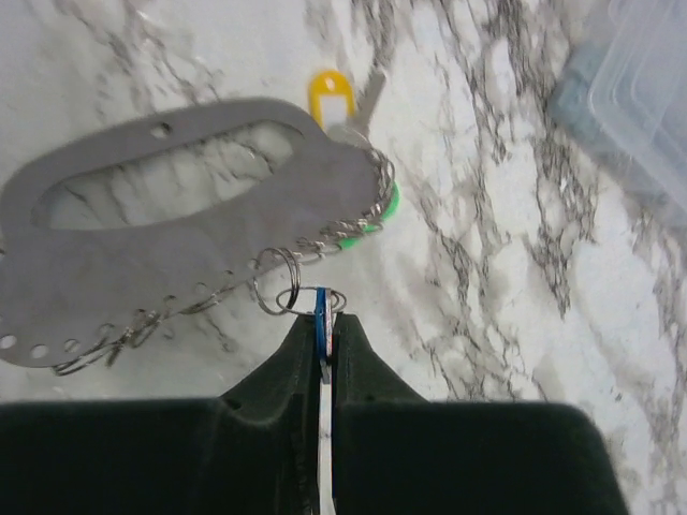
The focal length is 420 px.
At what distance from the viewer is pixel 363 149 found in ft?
0.672

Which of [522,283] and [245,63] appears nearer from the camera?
[245,63]

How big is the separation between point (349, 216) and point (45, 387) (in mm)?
147

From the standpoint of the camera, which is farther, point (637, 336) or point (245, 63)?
point (637, 336)

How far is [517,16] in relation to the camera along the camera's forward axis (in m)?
0.235

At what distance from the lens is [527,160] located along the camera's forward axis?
0.834 feet

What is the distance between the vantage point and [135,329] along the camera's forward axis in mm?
168

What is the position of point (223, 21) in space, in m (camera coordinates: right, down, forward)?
(-0.052, -0.101, 0.176)

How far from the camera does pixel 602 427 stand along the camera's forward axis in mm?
330

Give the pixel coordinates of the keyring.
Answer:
(160, 252)

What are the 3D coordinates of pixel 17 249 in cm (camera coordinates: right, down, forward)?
(-12.2, -0.4, 15.3)

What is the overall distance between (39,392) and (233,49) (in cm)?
16.4

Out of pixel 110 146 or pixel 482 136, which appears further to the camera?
pixel 482 136

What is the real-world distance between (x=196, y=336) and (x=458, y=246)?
5.89 inches

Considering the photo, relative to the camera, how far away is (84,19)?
0.157m

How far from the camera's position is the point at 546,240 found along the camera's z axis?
10.70 inches

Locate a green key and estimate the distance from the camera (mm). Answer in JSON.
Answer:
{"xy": [388, 205], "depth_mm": 211}

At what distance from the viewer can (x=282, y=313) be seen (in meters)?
0.208

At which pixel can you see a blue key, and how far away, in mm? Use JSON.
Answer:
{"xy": [320, 309], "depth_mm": 135}

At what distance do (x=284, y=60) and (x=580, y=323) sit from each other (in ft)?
0.857

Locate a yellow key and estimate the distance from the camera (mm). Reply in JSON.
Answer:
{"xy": [331, 94], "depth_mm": 199}
